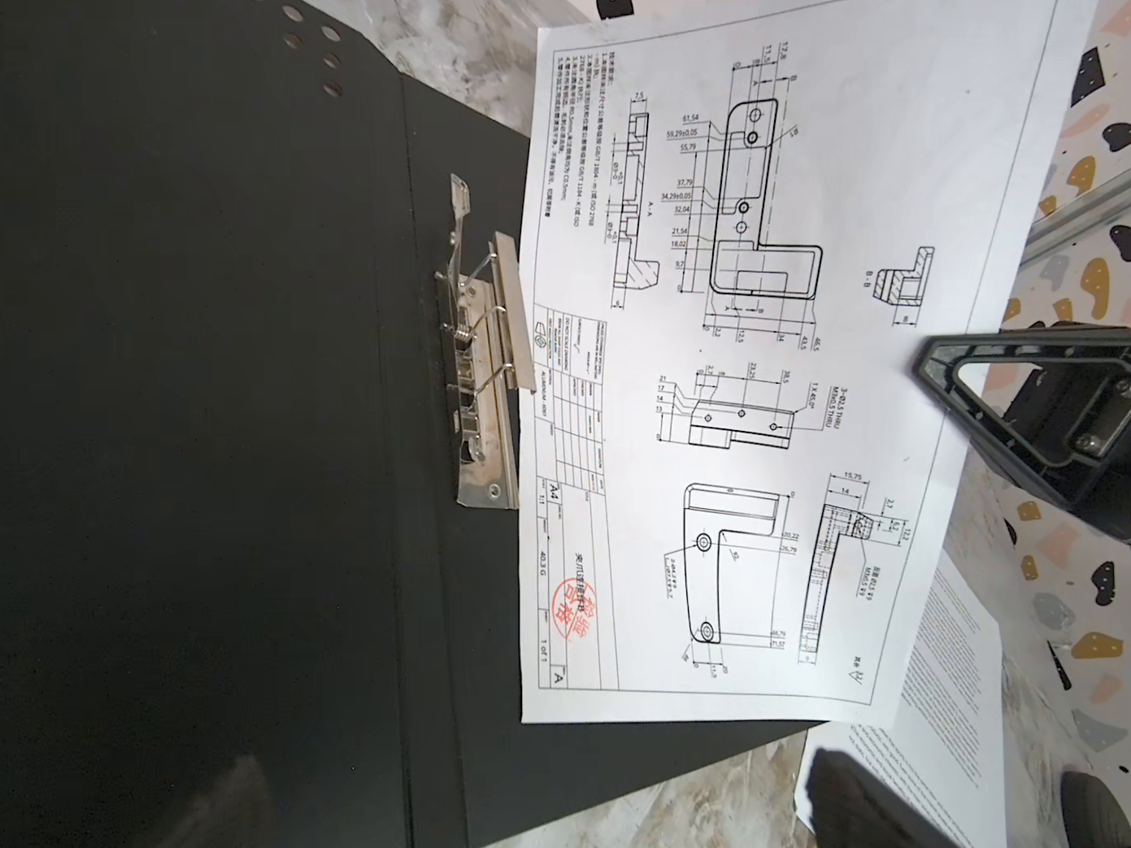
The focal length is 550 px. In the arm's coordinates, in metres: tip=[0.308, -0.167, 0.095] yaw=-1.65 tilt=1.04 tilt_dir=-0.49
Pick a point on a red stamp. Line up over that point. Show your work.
Red stamp: at (573, 608)
Where the gripper would land: (373, 784)
Gap right in the picture ~ 0.075 m
Gap up in the picture ~ 0.055 m
Picture right, in the arm's axes = (cos(yaw), sin(yaw)) = (cos(-1.65), sin(-1.65)) = (-0.079, -0.997)
Picture up, in the arm's axes = (-sin(yaw), cos(yaw)) = (0.997, -0.079)
Move = gap right * picture right + gap up * picture up = 0.075 * (-0.079, -0.997) + 0.055 * (0.997, -0.079) = (0.049, -0.079) m
Goal = tip + move = (0.308, -0.167) + (0.049, -0.079) = (0.357, -0.246) m
Length of the move = sqrt(0.049**2 + (-0.079)**2) = 0.093 m
Already lined up (within 0.02 m)? 0.093 >= 0.02, so no
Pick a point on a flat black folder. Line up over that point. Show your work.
Flat black folder: at (108, 391)
Where the gripper would land: (373, 784)
Gap right in the picture ~ -0.084 m
Gap up in the picture ~ 0.089 m
Picture right, in the arm's axes = (cos(yaw), sin(yaw)) = (cos(-1.65), sin(-1.65)) = (-0.079, -0.997)
Picture up, in the arm's axes = (-sin(yaw), cos(yaw)) = (0.997, -0.079)
Move = gap right * picture right + gap up * picture up = -0.084 * (-0.079, -0.997) + 0.089 * (0.997, -0.079) = (0.095, 0.077) m
Goal = tip + move = (0.308, -0.167) + (0.095, 0.077) = (0.403, -0.090) m
Length of the move = sqrt(0.095**2 + 0.077**2) = 0.122 m
Already lined up (within 0.02 m)? 0.122 >= 0.02, so no
